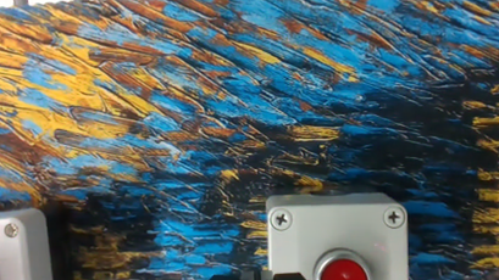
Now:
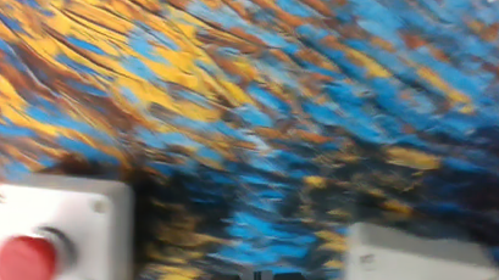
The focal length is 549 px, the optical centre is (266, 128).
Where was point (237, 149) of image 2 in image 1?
[150, 158]
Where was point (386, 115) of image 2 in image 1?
[284, 97]
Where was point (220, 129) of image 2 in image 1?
[130, 142]
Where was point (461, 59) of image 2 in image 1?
[339, 34]
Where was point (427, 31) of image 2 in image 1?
[304, 14]
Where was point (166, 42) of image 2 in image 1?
[62, 68]
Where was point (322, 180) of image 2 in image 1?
[238, 171]
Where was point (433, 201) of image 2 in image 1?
[343, 169]
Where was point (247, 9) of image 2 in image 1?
[136, 23]
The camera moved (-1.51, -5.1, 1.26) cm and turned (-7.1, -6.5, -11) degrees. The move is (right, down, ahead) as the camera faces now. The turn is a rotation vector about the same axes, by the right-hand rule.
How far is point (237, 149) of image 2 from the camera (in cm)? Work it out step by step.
In image 1: (150, 158)
Lens distortion: small
Without the rotation = (150, 158) rotated by (7.1, 6.5, 11) degrees = (216, 74)
Shift in y = 74 − 149 = -75 px
Pixels from centre = 74 − 128 = -54 px
Depth = (focal length × move down − pixels from centre × move ahead) ÷ shift = (549 × (-5.1) − (-54) × 1.26) ÷ (-75) = (-2799.9 − (-68.04)) ÷ (-75) = -2731.86 ÷ (-75) = 36.4 cm
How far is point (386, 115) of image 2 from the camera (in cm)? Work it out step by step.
In image 1: (284, 97)
Lens distortion: small
Without the rotation = (284, 97) rotated by (7.1, 6.5, 11) degrees = (360, 38)
Shift in y = 38 − 115 = -77 px
Pixels from centre = 38 − 128 = -90 px
Depth = (focal length × move down − pixels from centre × move ahead) ÷ shift = (549 × (-5.1) − (-90) × 1.26) ÷ (-77) = (-2799.9 − (-113.4)) ÷ (-77) = -2686.5 ÷ (-77) = 34.9 cm
